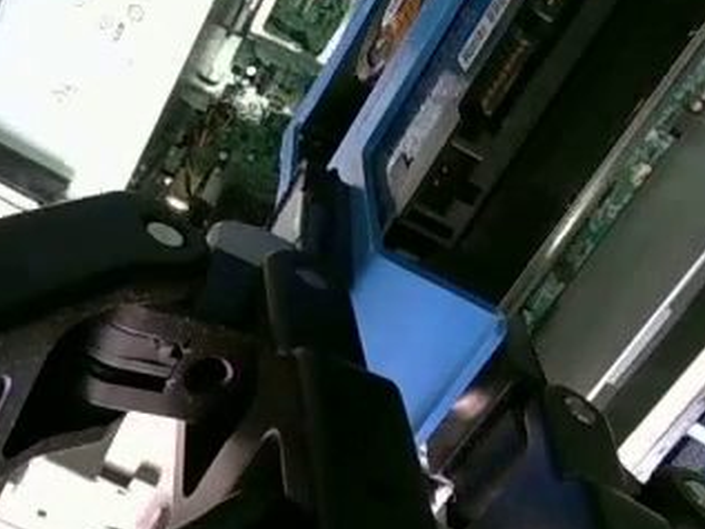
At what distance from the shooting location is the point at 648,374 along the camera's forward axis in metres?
0.398

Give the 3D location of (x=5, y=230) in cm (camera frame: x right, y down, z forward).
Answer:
(-3.7, -0.4, 9.4)

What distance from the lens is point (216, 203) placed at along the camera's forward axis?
1.738ft

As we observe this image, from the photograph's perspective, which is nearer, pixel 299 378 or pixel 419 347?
pixel 299 378

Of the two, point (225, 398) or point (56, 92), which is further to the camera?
point (56, 92)

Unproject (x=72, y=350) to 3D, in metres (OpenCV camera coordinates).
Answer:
(-0.032, 0.010, 0.099)

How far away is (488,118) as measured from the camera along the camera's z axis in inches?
5.31

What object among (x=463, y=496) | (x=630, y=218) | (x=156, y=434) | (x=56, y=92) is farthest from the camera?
(x=156, y=434)

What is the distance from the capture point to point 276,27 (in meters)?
0.487

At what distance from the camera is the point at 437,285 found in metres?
0.132

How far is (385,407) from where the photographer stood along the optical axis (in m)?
0.093

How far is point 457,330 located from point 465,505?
0.026 m

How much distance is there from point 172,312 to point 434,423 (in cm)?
5.4

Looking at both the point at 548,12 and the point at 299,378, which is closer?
the point at 299,378

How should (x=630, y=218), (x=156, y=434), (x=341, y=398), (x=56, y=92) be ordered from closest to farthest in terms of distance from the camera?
(x=341, y=398)
(x=56, y=92)
(x=630, y=218)
(x=156, y=434)

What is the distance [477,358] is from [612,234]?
0.417 metres

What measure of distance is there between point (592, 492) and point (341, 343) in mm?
34

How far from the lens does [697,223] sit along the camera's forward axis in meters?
0.416

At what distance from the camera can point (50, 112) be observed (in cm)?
37.5

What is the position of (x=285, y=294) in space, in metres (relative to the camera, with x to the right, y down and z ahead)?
(-0.008, 0.004, 0.109)

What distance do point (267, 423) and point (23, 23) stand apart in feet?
1.034

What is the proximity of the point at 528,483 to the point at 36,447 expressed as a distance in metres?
0.062

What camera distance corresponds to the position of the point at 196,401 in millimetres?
107
